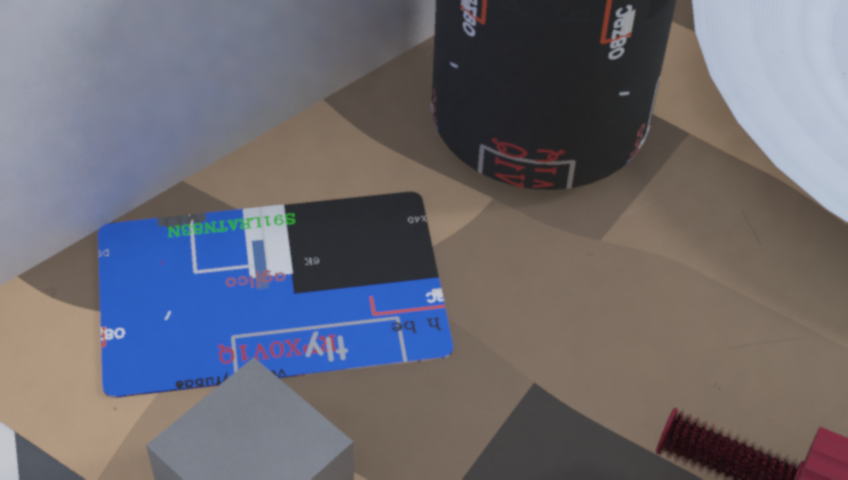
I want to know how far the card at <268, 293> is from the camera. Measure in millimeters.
372
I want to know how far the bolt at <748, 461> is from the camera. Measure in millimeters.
326
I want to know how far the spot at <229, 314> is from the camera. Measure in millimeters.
368
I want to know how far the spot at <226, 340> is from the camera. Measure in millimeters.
363
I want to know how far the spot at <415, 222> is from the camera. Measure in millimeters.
387
